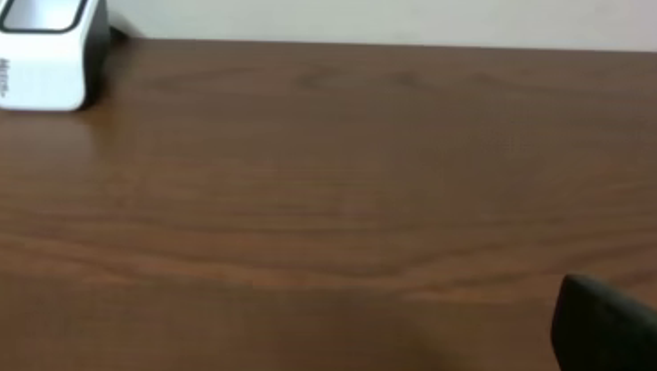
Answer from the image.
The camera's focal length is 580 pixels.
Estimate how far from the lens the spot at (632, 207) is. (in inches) 15.6 in
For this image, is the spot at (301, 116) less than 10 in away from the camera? no
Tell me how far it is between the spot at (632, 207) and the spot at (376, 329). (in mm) 200 mm
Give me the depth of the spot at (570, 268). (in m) 0.348 m
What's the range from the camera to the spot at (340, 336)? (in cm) 29.8 cm
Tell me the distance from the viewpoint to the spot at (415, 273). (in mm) 336 mm
